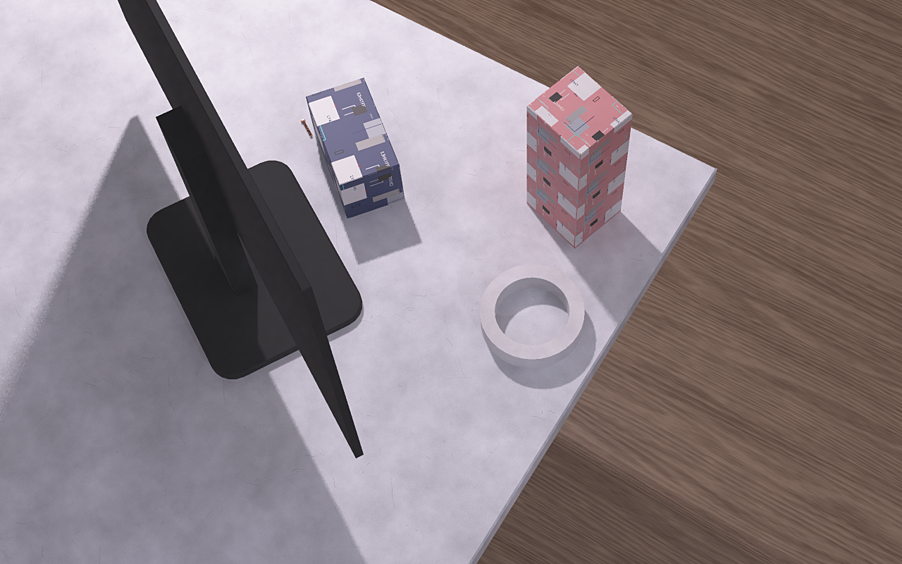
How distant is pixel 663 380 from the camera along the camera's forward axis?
2.206 metres

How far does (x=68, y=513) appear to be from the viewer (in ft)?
4.565

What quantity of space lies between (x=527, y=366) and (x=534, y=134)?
0.770ft

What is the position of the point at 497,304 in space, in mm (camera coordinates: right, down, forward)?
(47, 23, 1454)

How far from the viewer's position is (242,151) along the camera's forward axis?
5.141 feet

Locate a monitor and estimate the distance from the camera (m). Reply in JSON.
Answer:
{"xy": [227, 208], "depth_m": 1.355}

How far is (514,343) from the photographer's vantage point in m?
1.423

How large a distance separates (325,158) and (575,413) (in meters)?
0.810

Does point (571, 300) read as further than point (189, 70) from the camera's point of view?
Yes

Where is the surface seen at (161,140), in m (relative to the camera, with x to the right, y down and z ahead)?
(-0.323, -0.158, 1.578)

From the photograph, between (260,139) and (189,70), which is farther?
(260,139)

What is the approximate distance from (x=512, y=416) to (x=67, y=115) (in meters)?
0.618

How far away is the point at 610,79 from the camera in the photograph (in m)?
2.457

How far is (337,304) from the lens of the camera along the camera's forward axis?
1.467 meters

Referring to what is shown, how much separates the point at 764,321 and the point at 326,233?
97.5cm

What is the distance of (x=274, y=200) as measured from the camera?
1525 mm

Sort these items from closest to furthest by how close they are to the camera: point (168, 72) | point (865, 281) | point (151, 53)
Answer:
1. point (168, 72)
2. point (151, 53)
3. point (865, 281)

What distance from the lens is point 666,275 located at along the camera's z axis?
2.286 metres
